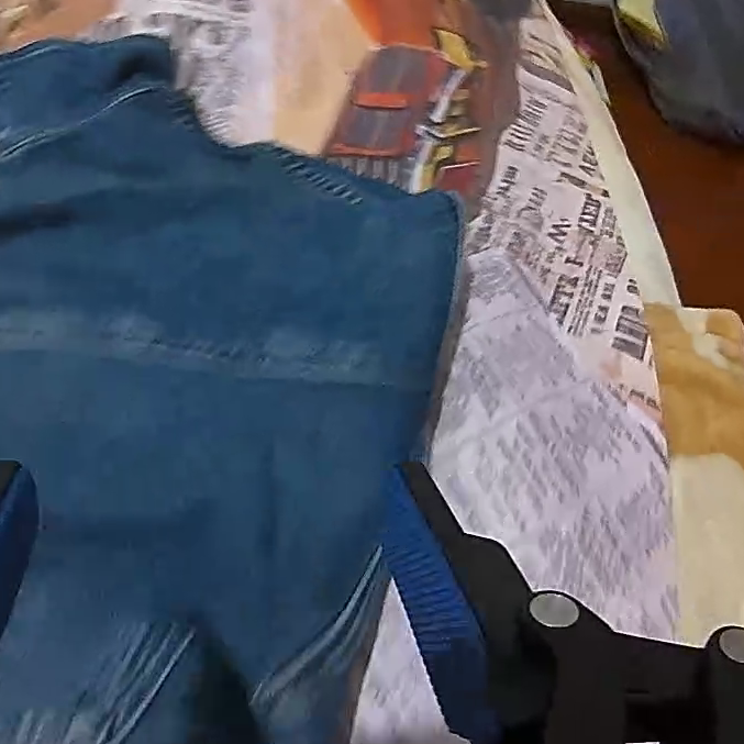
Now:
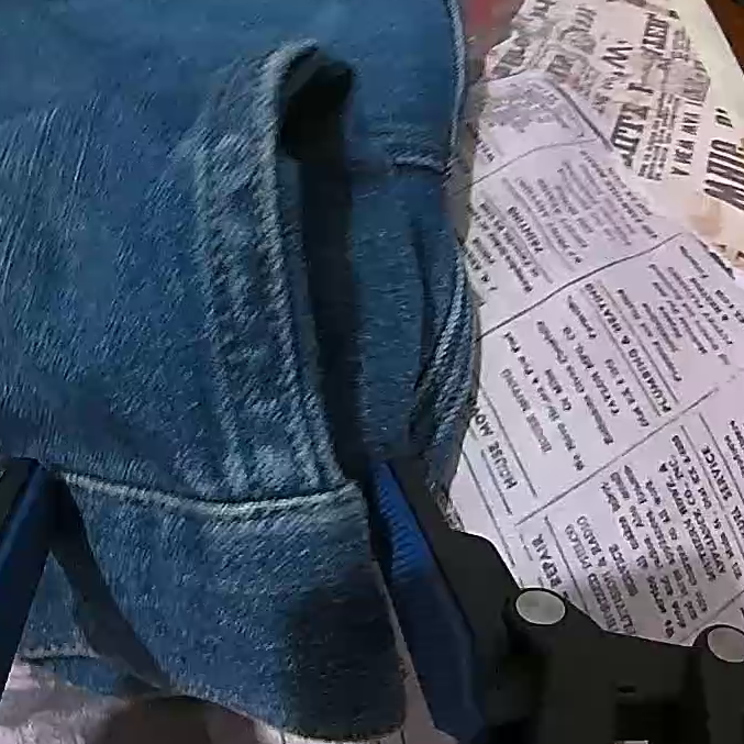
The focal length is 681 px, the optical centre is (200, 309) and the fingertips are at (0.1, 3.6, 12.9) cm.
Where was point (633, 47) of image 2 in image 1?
[572, 225]
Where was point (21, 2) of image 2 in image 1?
[104, 159]
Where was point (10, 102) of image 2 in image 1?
[104, 257]
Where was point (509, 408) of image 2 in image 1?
[476, 492]
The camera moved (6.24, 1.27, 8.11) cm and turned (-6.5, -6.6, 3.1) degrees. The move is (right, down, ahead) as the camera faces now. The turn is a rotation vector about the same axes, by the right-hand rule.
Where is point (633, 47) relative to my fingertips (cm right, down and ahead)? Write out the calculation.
Same point in image 1: (572, 225)
Lens distortion: too large to triangulate
Depth ≈ 22.0 cm
Right of the camera ≈ 17.6 cm
Down from the camera ≈ -10.6 cm
Offset = (right, down, depth) - fingertips = (17.6, -10.6, 22.0) - (0.1, 3.6, 12.9) = (17.5, -14.2, 9.1) cm
Between the fingers? no
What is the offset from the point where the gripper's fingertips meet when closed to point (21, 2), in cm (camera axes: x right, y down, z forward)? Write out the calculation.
Same point in image 1: (104, 159)
Lens distortion: too large to triangulate
Depth ≈ 23.9 cm
Right of the camera ≈ -7.0 cm
Down from the camera ≈ -11.9 cm
Offset = (right, down, depth) - fingertips = (-7.0, -11.9, 23.9) - (0.1, 3.6, 12.9) = (-7.1, -15.5, 11.0) cm
Between the fingers? no
